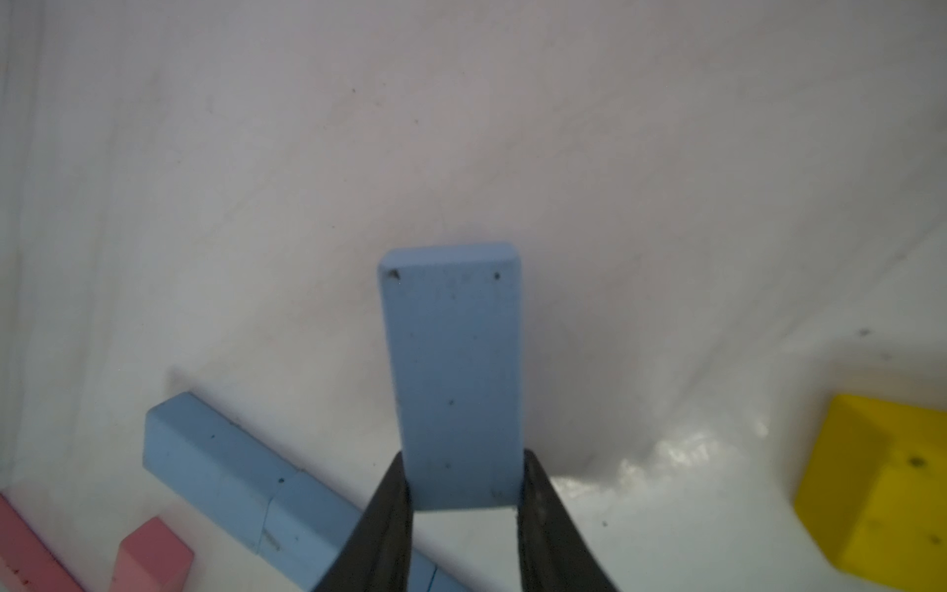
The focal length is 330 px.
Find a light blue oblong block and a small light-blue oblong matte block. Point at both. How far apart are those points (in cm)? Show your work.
Light blue oblong block: pixel (475, 482), depth ≈ 7.8 cm
Small light-blue oblong matte block: pixel (205, 457), depth ≈ 11.7 cm
Gap in the image plane ≈ 9.5 cm
Depth gap = 11.7 - 7.8 = 3.9 cm
Distance = sqrt(gap in the image plane^2 + depth gap^2) = sqrt(9.5^2 + 3.9^2) = 10.3 cm
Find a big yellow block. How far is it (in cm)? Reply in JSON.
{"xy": [840, 498], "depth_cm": 6.7}
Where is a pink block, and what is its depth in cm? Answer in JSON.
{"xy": [153, 562], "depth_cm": 15.0}
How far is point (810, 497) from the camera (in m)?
0.074
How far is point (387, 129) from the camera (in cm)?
8.9
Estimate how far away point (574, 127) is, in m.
0.076
